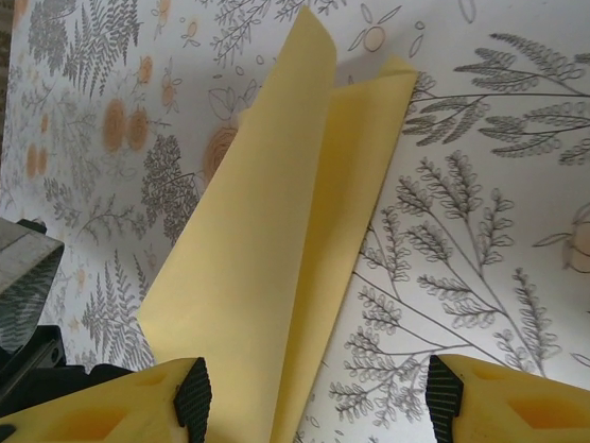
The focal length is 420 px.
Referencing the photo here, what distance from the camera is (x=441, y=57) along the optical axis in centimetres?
13.3

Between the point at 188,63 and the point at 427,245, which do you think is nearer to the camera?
the point at 427,245

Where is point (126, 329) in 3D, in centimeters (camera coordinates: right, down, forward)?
(-11.6, 7.5, 29.0)

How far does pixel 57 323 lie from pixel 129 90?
235 millimetres

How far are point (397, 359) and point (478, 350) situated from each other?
0.029 m

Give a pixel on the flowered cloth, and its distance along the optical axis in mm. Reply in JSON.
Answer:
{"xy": [502, 207], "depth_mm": 119}

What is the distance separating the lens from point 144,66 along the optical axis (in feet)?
0.919

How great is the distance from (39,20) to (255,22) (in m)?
0.387

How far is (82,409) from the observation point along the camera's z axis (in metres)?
0.071

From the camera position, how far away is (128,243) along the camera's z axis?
0.954 ft

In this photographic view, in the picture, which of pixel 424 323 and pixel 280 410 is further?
pixel 280 410

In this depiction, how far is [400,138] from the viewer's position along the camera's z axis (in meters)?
0.143

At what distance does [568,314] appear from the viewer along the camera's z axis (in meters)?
0.106

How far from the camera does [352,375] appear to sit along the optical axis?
0.155 metres

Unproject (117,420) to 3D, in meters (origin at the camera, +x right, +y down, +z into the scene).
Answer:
(-0.030, 0.034, 0.072)

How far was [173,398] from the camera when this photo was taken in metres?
0.074

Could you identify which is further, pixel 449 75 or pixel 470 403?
pixel 449 75

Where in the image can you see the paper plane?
(273, 250)

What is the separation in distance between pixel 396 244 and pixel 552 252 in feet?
0.160
